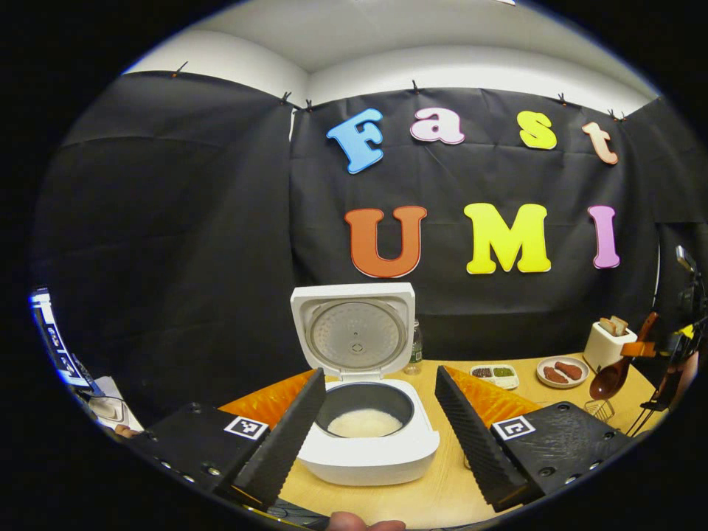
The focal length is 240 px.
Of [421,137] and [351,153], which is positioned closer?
[421,137]

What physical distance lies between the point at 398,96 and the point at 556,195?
796 mm

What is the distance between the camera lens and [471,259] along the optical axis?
72.8 centimetres

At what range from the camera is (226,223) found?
719 mm

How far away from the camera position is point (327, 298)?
39.7 centimetres

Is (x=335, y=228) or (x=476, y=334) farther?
(x=335, y=228)

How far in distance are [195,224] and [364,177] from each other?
2.104 feet

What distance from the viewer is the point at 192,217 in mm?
622

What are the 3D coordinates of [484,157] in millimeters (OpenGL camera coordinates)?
(455, 454, -673)

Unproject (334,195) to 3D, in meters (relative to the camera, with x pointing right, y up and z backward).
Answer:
(-0.083, 0.309, -0.886)

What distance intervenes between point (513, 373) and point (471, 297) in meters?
0.334

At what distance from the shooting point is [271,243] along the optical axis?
33.31 inches

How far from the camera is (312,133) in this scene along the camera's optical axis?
89.5cm

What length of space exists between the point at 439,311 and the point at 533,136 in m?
0.871

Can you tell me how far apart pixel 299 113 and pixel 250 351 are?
1198mm

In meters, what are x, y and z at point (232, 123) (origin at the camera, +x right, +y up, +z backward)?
(-0.499, 0.614, -0.660)

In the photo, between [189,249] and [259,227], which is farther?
[259,227]

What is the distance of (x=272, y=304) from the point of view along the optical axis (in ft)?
2.772

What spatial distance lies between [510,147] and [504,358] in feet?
3.021

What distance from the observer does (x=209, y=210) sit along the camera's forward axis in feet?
2.187

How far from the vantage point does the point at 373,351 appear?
439 millimetres
